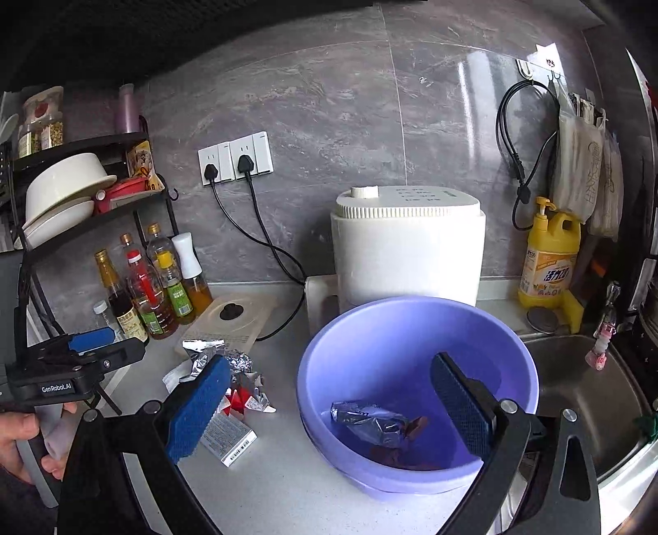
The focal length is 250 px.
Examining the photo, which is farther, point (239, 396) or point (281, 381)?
point (281, 381)

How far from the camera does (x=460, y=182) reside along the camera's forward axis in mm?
417

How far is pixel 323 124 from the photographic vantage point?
41.3cm

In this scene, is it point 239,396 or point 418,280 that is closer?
point 418,280

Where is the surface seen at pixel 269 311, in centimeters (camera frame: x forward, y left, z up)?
(53.8, 12.9, -6.4)

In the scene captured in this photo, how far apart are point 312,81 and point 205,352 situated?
1.656 ft

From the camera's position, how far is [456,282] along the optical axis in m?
0.271

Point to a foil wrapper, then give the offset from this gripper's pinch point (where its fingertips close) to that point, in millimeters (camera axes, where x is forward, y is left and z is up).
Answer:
[365,417], offset (99, -36, -100)

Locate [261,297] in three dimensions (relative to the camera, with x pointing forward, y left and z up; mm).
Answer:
(580, 157, -36)

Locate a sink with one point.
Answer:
[588,399]

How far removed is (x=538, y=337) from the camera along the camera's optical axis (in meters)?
0.364

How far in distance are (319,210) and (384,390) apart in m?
0.360

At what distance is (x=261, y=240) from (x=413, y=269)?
383mm

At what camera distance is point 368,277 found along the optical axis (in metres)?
0.286

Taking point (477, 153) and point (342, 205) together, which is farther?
point (477, 153)

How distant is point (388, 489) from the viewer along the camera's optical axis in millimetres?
105

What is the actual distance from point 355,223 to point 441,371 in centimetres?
19.7

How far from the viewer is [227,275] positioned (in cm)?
61.3

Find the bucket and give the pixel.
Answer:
(370,338)

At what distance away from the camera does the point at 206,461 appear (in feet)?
0.818
